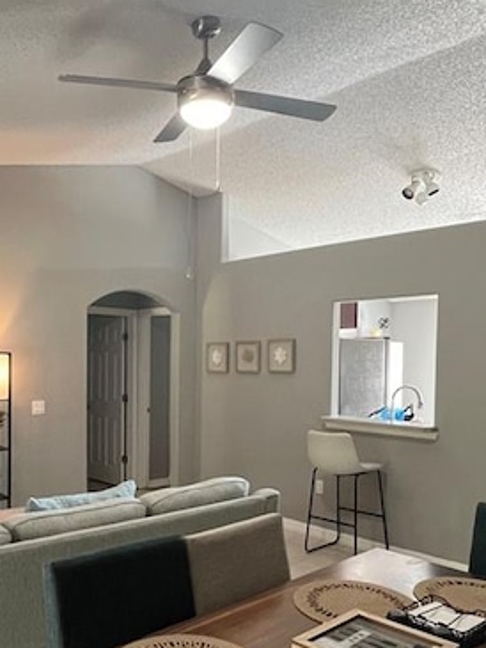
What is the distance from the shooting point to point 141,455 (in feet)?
21.3

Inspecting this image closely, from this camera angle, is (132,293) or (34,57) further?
(132,293)

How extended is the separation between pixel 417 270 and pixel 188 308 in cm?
235

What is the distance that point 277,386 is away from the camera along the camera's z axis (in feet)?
18.2

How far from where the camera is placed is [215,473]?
6.01 m

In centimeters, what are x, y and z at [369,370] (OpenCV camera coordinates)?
(111, 45, 578)

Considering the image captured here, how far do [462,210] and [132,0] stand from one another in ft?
13.4

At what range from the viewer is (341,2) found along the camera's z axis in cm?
293

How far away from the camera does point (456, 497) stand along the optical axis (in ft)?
14.2

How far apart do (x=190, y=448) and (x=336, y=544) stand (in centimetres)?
185

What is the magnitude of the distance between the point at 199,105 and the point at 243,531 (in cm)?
173

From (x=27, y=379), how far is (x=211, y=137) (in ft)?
7.87

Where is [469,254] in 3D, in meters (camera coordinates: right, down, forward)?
(1.46, -0.42, 4.39)

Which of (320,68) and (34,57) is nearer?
(34,57)

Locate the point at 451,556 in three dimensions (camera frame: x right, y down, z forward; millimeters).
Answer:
(1403, 1603, 4315)

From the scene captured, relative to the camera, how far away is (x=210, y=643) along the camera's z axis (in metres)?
1.38

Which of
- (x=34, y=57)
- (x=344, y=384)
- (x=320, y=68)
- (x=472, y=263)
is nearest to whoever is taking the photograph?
(x=34, y=57)

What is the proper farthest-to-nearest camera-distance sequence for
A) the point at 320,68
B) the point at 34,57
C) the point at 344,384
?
the point at 344,384 > the point at 320,68 > the point at 34,57

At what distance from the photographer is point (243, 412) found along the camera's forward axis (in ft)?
18.9

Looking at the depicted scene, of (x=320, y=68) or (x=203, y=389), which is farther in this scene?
(x=203, y=389)

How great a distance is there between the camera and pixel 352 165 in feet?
17.4

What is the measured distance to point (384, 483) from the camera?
4.70m

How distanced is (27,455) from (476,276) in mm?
3536
